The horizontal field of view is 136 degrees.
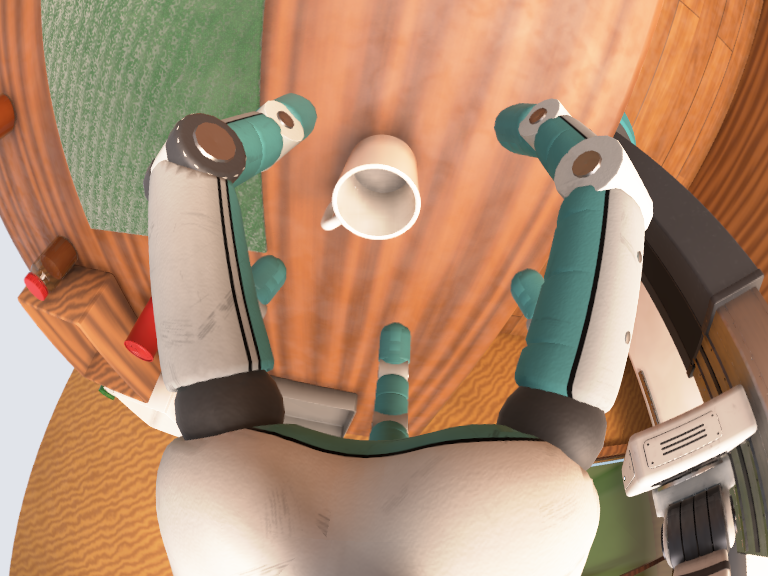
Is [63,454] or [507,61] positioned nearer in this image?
[507,61]

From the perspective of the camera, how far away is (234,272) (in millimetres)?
49

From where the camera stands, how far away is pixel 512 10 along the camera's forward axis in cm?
21.0

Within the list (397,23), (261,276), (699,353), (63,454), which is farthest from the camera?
(63,454)

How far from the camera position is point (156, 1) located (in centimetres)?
18.5

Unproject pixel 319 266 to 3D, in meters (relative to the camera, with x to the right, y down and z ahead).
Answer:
(-0.094, -0.031, 0.467)

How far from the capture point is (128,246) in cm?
45.6

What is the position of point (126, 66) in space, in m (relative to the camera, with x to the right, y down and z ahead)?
(-0.310, -0.266, 0.234)

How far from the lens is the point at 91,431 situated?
98.1 centimetres

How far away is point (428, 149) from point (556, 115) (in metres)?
0.282

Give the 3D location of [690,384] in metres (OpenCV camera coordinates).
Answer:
(1.418, 0.447, 0.969)

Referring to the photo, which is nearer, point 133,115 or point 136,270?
point 133,115

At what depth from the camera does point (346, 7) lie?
223mm

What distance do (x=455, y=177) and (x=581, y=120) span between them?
166mm

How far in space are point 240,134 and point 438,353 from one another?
0.587 metres

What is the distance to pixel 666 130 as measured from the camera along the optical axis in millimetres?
861

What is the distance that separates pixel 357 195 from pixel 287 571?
13.52 inches

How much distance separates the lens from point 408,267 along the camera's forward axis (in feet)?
1.500

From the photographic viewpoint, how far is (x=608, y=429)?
1.457m

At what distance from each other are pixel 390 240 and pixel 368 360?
1.002 feet

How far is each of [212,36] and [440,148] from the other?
0.280m

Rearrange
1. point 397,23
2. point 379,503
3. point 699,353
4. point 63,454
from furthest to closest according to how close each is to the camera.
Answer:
1. point 63,454
2. point 699,353
3. point 397,23
4. point 379,503

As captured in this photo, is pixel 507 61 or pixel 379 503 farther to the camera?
pixel 507 61
